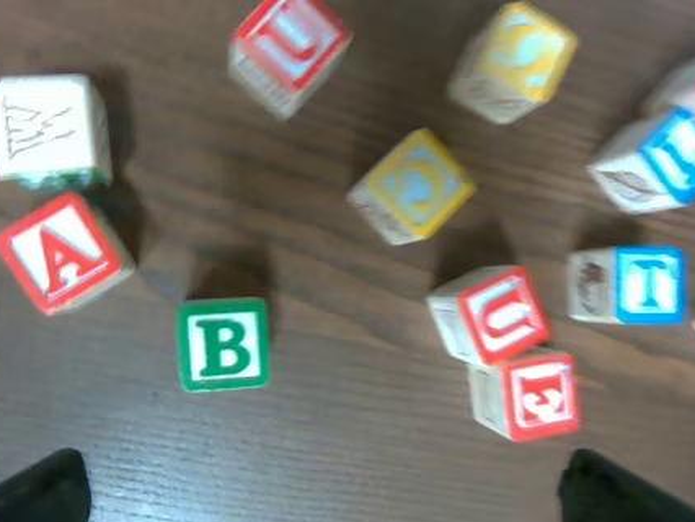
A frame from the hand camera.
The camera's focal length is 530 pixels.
**Question:** Suppose the red-faced cube at (x=67, y=260) and the block at (x=416, y=186) switched positions. On which side of the block at (x=416, y=186) would the red-faced cube at (x=67, y=260) then be, right or left?
1) left
2) right
**Answer:** 2) right

**Question:** A lid slides in horizontally and hides the block at (x=416, y=186) only after hiding the red-faced cube at (x=67, y=260). From which side of the image does it enter: right or left?
1) right
2) left
**Answer:** 2) left

